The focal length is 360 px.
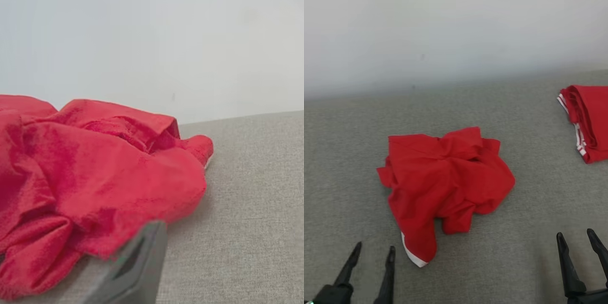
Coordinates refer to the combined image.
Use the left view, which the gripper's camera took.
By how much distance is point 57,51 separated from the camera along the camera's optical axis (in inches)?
25.96

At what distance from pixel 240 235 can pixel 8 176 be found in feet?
0.487

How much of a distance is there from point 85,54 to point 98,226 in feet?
1.538

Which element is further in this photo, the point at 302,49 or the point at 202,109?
the point at 202,109

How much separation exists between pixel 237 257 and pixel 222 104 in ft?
1.434

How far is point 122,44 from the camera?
2.061 feet

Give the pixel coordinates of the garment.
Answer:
(2, 186)

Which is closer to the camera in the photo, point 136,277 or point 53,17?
point 136,277

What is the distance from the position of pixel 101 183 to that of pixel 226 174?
0.382 ft

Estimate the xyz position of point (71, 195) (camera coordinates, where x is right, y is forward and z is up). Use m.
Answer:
(-0.050, 0.246, -0.028)

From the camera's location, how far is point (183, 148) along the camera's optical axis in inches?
12.36

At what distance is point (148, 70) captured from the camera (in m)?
0.633

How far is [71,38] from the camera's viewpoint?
2.120 ft

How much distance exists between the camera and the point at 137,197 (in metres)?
0.229

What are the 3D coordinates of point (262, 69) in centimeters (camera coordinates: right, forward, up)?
(17.6, 58.1, 13.6)

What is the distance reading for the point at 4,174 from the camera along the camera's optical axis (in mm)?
243

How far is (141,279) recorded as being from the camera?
8.4 cm
